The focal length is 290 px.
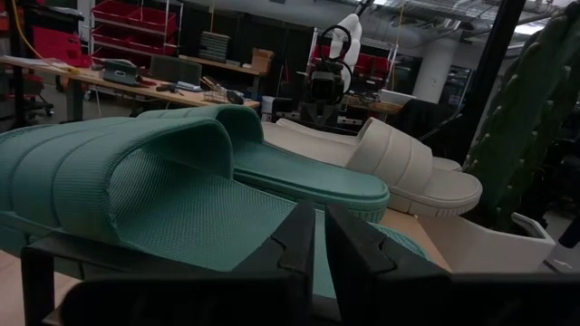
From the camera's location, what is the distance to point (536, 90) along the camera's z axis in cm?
28.8

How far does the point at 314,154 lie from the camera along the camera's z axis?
32.2cm

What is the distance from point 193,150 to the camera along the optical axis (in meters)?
0.198

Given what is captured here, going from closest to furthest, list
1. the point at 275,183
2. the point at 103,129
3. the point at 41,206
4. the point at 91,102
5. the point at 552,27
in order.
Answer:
the point at 41,206 → the point at 103,129 → the point at 275,183 → the point at 552,27 → the point at 91,102

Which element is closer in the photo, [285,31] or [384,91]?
[384,91]

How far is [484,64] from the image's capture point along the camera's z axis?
0.687 metres

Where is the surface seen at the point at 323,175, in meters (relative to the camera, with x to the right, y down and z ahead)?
(0.027, 0.008, 0.258)

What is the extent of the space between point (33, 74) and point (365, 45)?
12.403 feet

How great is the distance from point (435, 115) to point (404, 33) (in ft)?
10.680

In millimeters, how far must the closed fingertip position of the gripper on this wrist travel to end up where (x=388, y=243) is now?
41

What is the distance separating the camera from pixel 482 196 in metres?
0.334

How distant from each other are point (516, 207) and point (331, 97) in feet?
1.128

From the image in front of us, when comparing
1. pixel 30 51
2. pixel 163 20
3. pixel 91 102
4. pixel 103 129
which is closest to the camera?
pixel 103 129

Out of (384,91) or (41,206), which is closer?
(41,206)

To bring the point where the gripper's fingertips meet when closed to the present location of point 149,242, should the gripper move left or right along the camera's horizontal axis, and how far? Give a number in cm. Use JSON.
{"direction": "left", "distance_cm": 7.3}

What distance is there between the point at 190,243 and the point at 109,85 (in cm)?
225.7

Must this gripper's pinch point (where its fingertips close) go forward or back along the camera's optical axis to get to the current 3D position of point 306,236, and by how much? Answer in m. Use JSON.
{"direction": "back", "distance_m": 0.034}

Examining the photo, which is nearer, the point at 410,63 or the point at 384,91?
the point at 384,91

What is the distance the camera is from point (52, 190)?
0.114 metres

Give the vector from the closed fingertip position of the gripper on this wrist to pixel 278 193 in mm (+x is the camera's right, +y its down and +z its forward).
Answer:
(-20, 2, 116)

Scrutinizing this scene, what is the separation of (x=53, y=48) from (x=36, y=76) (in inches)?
21.35

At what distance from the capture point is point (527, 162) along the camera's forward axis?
31.5 centimetres

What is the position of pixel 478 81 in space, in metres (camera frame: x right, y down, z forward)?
(0.447, -0.203, 0.697)

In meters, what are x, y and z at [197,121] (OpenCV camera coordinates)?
(-0.053, -0.025, 0.165)

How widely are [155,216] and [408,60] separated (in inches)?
206.66

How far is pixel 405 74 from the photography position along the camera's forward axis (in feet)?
15.575

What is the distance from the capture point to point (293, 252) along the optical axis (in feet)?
0.218
